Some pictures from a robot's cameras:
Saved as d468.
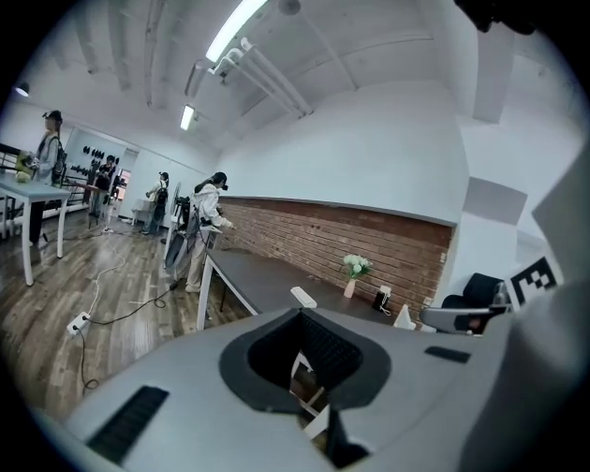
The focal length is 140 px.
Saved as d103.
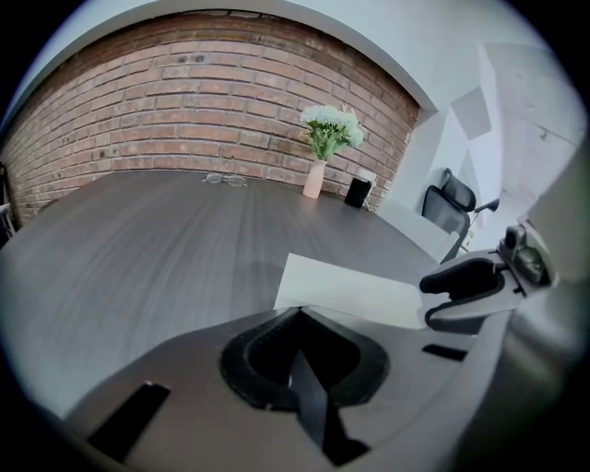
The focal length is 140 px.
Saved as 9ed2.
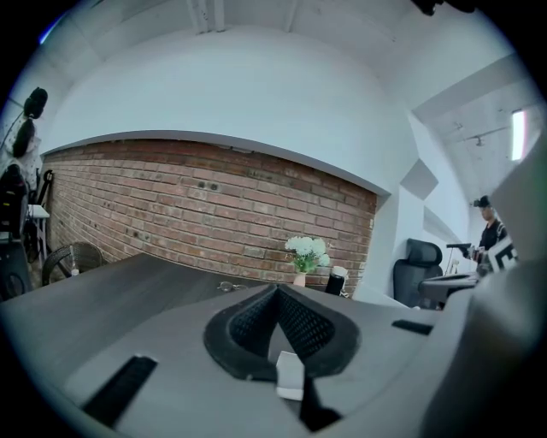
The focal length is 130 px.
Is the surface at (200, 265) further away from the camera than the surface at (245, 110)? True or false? true
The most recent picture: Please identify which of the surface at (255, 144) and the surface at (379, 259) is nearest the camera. the surface at (255, 144)
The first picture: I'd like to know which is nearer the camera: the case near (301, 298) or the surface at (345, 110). the case near (301, 298)
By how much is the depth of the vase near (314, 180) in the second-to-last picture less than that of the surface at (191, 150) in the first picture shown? 2.89 m
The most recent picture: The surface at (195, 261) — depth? 0.60 m
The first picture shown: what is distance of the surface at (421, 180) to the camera 0.72 m
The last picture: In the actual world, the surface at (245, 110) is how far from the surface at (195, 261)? 0.81 m
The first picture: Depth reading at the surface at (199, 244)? 1.61 m
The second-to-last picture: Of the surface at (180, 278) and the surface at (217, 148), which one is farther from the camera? the surface at (217, 148)
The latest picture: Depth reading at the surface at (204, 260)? 0.61 m
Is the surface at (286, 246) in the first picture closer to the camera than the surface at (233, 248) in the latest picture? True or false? false
